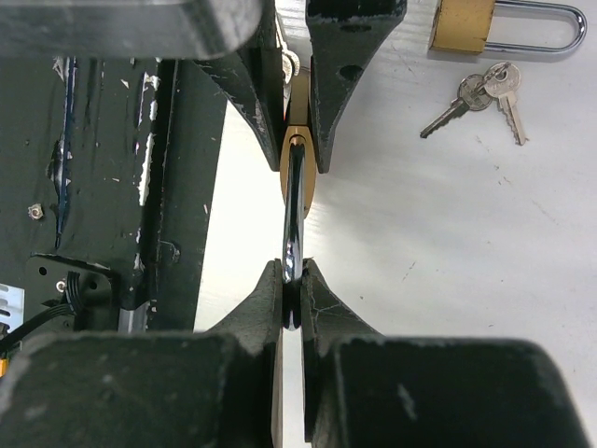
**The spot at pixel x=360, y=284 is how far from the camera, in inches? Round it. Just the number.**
9

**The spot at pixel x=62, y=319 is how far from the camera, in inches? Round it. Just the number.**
10

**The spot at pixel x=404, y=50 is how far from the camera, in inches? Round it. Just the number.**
8

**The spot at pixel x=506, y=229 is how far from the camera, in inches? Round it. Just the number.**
8

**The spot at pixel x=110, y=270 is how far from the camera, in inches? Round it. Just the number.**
10

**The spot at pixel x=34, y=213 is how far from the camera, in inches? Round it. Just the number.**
10

